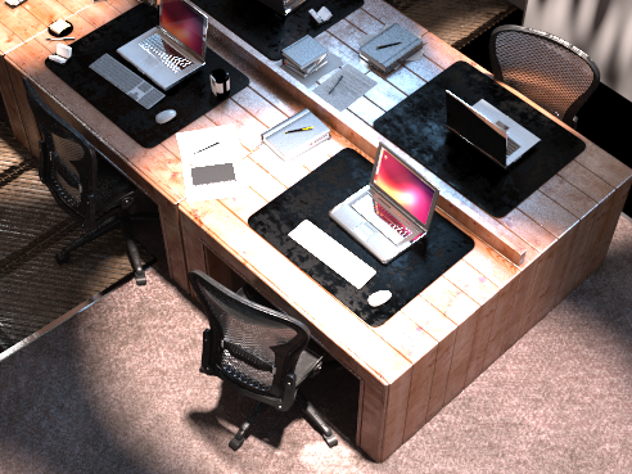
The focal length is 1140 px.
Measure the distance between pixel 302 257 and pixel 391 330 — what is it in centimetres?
55

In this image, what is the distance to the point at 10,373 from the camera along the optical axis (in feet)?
18.5

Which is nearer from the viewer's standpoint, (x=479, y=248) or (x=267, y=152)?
(x=479, y=248)

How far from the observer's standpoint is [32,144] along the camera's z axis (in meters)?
6.46

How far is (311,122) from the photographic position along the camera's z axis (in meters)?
5.62

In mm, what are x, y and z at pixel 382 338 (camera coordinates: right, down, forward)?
(287, 440, 4906)

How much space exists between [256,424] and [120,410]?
66 cm

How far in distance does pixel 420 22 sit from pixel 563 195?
2251mm

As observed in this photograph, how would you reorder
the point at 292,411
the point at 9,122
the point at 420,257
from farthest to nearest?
the point at 9,122
the point at 292,411
the point at 420,257

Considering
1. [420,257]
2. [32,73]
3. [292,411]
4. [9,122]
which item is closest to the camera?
[420,257]

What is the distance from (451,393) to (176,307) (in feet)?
4.88

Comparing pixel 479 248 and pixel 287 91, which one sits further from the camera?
pixel 287 91

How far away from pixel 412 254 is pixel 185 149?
49.1 inches

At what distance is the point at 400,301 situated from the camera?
5.01 meters

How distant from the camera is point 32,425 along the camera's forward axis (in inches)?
215

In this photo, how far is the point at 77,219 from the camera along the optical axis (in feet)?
18.8

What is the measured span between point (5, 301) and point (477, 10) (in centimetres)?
347

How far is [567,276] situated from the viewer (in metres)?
5.71

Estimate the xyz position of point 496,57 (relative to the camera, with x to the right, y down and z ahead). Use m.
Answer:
(0.92, -0.91, 5.81)

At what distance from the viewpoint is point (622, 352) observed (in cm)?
572

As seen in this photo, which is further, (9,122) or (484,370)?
(9,122)

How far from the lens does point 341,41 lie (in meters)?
6.06

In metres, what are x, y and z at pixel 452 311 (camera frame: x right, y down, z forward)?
(0.60, 0.33, 4.99)
